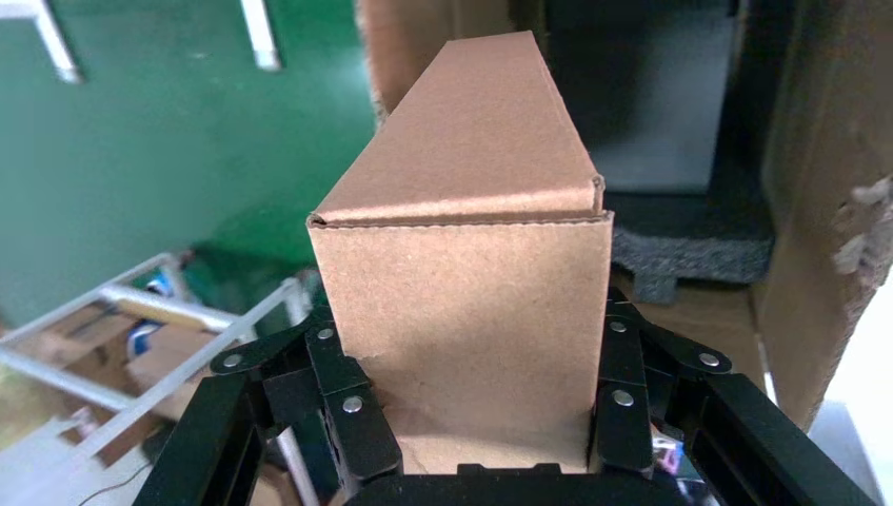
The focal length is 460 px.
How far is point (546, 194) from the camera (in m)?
0.09
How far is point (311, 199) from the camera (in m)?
1.27
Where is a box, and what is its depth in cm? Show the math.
Position in the image: (500, 371)
Opposite edges: (332, 308), (611, 228)
Span in pixels = √((611 - 332)² + (308 - 228)²) = 290 px
Actual span ≈ 6.1 cm
Depth = focal length · actual span / span in pixels = 460 · 6.1 / 290 = 9.7 cm
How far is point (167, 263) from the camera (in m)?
1.56
